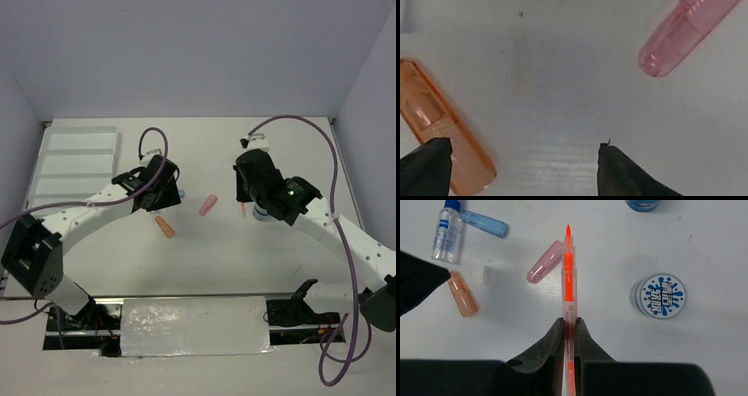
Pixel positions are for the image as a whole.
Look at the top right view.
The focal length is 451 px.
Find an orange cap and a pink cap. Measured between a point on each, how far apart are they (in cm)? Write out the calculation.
Orange cap: pixel (438, 126), depth ≈ 23.6 cm
Pink cap: pixel (699, 13), depth ≈ 25.6 cm
Offset across the image ≈ 15.8 cm
Depth offset = 25.6 - 23.6 = 2.0 cm
Distance = √(offset across the image² + depth offset²) = √(15.8² + 2.0²) = 15.9 cm
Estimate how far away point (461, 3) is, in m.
0.232
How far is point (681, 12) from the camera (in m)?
0.256
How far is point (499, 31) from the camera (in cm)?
24.2
